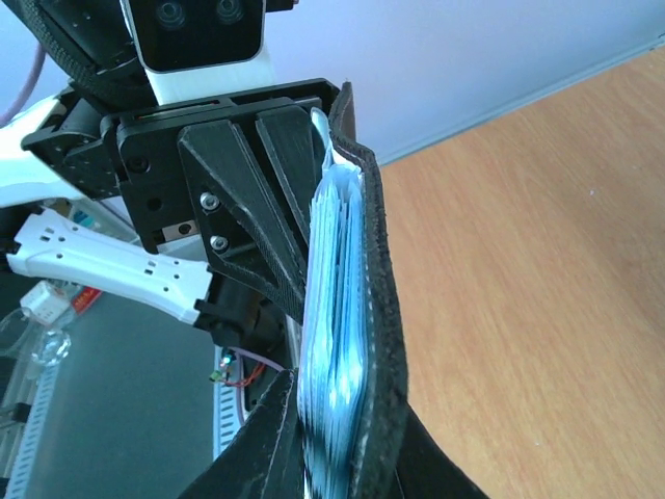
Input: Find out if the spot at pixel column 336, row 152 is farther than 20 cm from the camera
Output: No
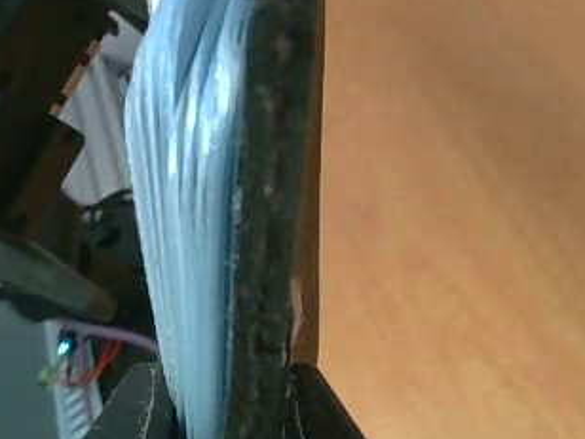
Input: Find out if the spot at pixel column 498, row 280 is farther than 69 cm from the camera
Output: No
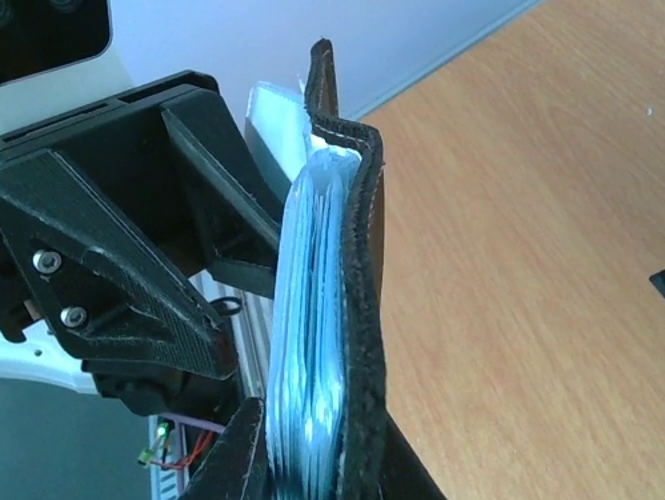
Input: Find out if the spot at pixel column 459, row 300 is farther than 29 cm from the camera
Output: Yes
